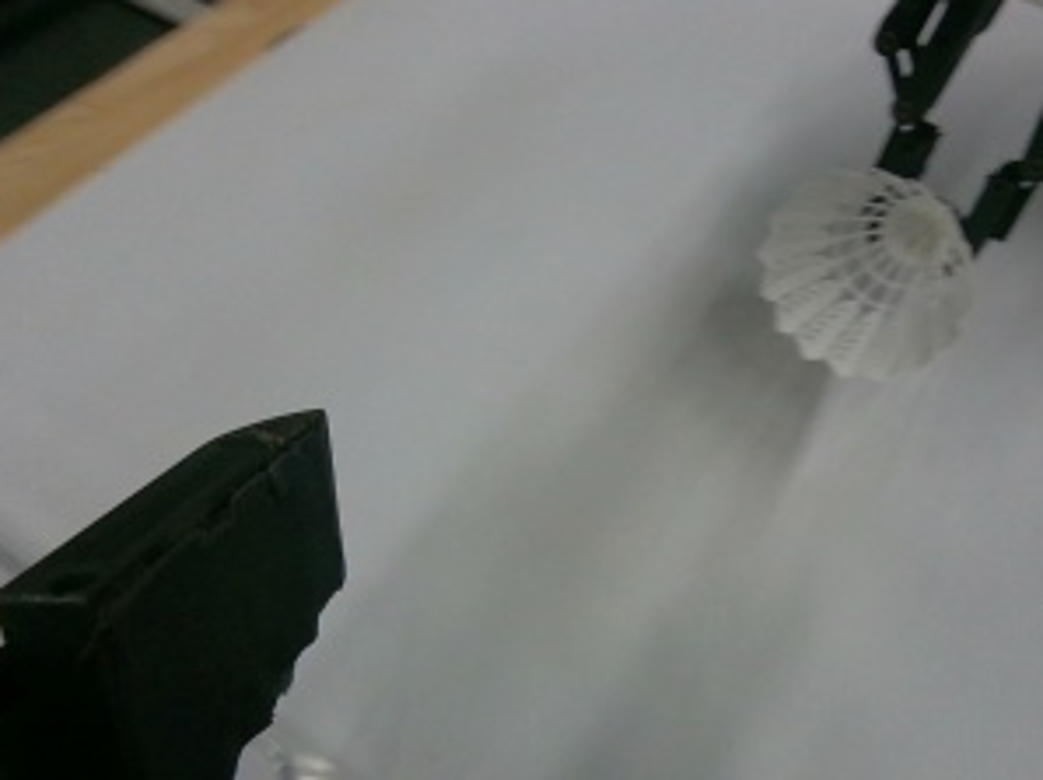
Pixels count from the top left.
estimated depth of the white shuttlecock:
25.5 centimeters
breadth of the white shuttlecock:
7.0 centimeters
